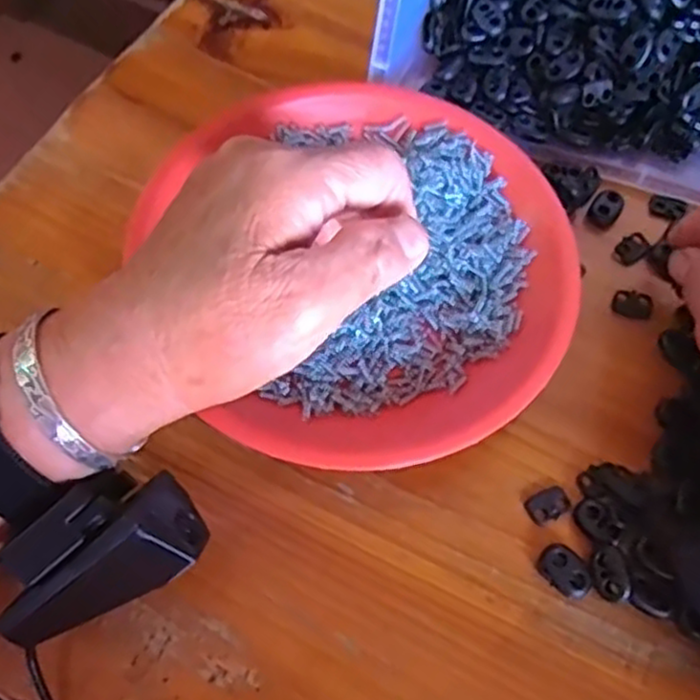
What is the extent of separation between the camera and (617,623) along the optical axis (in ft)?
0.936

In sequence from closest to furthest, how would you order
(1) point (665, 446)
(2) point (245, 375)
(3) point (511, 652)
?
1. (2) point (245, 375)
2. (3) point (511, 652)
3. (1) point (665, 446)

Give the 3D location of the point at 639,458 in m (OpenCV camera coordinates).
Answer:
(0.125, 0.047, 0.314)

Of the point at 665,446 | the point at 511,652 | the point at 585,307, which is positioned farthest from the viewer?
the point at 585,307

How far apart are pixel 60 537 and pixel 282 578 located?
96 mm

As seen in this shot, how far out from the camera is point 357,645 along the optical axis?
279 mm

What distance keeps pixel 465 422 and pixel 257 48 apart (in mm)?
254

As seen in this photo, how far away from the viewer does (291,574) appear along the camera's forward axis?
0.290 m

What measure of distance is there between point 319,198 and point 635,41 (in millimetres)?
248

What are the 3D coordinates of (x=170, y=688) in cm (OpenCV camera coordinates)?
(-6.7, 12.6, 27.0)

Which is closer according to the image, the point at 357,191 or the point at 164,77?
the point at 357,191

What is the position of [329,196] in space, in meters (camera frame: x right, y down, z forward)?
(-0.006, -0.047, 0.222)

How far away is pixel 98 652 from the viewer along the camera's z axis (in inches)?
10.86

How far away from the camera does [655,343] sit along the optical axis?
0.338m

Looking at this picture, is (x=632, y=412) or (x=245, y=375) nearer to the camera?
(x=245, y=375)

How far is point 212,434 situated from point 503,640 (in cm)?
14.1

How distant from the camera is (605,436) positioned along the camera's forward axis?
1.054 feet

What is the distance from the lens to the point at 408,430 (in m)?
0.298

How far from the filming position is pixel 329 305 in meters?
0.208

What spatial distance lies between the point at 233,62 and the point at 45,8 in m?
1.341

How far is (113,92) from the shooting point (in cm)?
39.0

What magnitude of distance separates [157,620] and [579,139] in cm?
30.3
